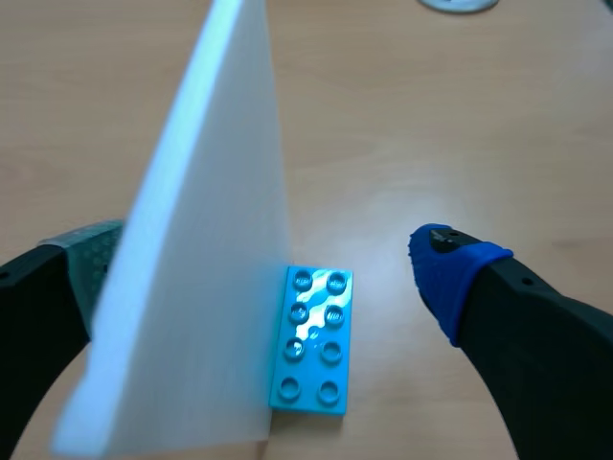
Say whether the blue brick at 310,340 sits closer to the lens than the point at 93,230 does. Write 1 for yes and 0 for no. 0
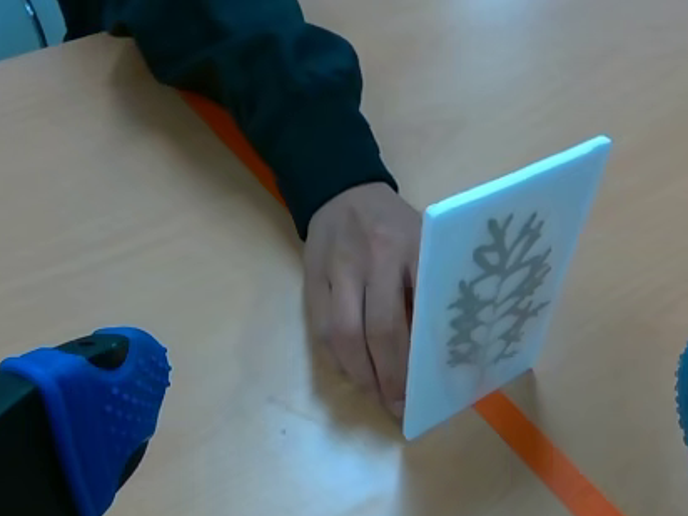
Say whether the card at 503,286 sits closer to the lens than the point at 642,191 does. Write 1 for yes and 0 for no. 1
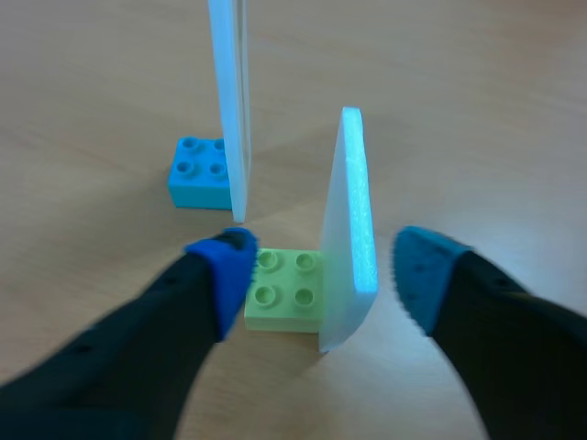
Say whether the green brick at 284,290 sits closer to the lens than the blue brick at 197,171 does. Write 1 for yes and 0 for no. 1
